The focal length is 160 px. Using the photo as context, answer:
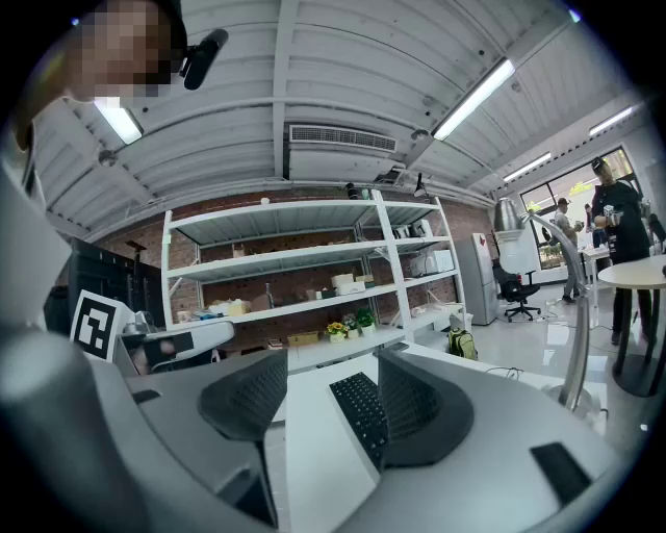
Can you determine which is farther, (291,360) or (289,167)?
(289,167)

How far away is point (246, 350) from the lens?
142.4cm

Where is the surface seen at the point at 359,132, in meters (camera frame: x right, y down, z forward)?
(0.317, -1.554, 1.401)

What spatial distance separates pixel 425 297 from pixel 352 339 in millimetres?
1549

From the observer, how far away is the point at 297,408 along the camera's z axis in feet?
1.26

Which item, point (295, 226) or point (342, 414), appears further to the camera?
point (295, 226)

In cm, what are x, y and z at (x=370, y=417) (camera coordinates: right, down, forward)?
(9.5, 34.2, 29.1)

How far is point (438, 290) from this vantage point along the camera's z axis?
2.38 metres

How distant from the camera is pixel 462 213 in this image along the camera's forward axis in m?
3.04

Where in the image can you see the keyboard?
(358,411)

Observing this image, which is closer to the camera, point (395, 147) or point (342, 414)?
point (342, 414)

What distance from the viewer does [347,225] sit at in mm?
1984

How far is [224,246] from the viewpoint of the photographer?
1656 millimetres

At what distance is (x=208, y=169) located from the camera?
5.096 feet

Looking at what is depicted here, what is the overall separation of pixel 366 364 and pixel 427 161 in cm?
324.2

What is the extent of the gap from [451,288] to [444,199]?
6.636 feet

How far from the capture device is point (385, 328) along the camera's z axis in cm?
154.9

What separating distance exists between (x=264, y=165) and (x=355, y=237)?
5.247ft
